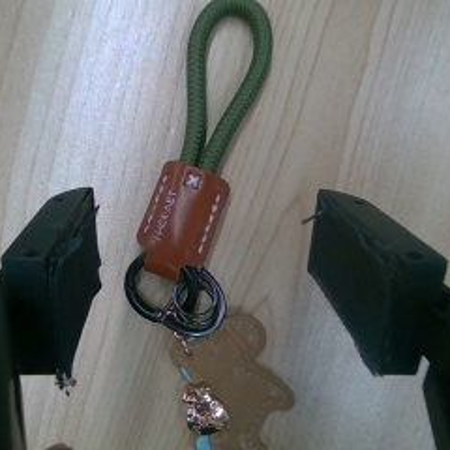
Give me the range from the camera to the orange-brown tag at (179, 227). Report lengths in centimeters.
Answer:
Roughly 14.0 cm.
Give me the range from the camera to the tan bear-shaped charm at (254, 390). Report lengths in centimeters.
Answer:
Roughly 15.2 cm.
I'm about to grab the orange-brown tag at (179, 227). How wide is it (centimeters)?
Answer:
I'd say 2.5 cm.
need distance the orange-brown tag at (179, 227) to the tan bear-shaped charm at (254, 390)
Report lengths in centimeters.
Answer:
It's about 6.8 cm.
